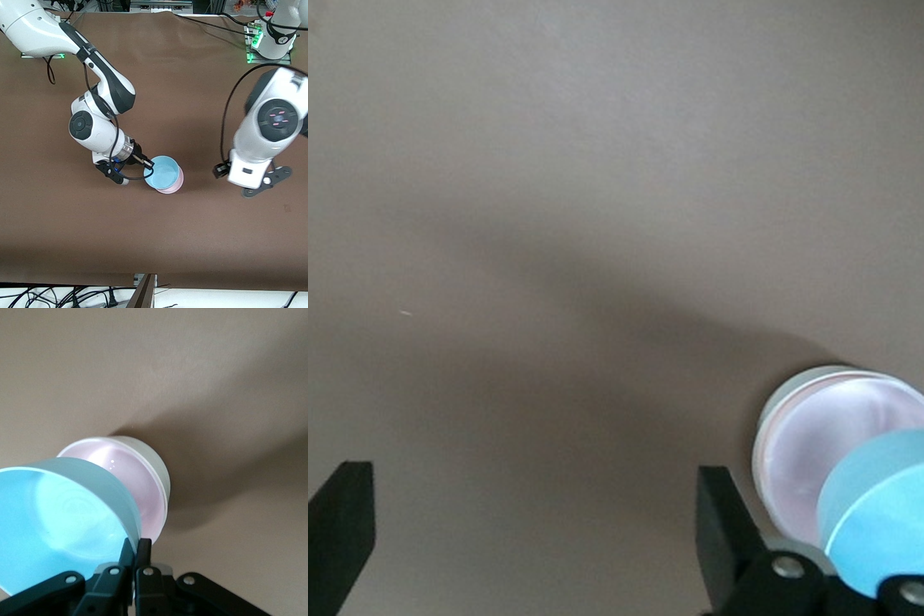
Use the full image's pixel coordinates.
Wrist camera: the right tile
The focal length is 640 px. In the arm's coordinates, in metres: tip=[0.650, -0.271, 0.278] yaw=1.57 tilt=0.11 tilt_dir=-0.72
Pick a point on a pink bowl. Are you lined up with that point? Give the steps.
Pink bowl: at (845, 431)
Going straight down, the gripper lands at: (591, 262)
Gap right in the picture: about 0.167 m
Gap up in the picture: about -0.110 m
Picture right, in the arm's axes = (cos(yaw), sin(yaw)) = (cos(1.57), sin(1.57)) = (0.001, 1.000)
Picture up, in the arm's axes = (-sin(yaw), cos(yaw)) = (-1.000, 0.001)
Move = gap right * picture right + gap up * picture up = 0.167 * (0.001, 1.000) + (-0.110) * (-1.000, 0.001) = (0.110, 0.167) m
New position = tip + move = (0.650, -0.271) + (0.110, 0.167) = (0.760, -0.104) m
Length of the move = sqrt(0.110^2 + 0.167^2) = 0.200 m
Lined up (within 0.02 m)? 0.200 >= 0.02, so no
